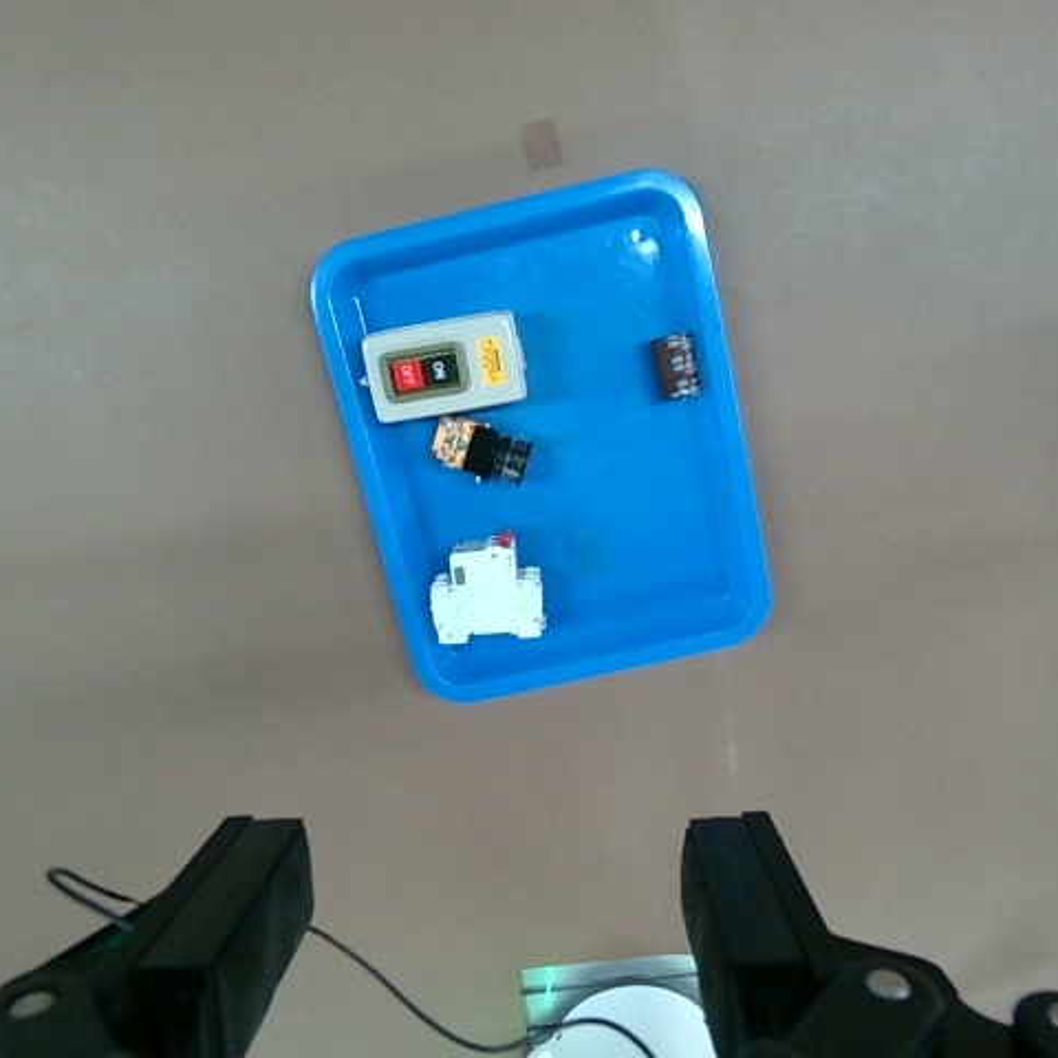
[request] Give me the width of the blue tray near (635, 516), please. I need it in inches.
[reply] approx. 10.4 in
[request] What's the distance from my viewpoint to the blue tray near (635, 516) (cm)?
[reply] approx. 62.9 cm
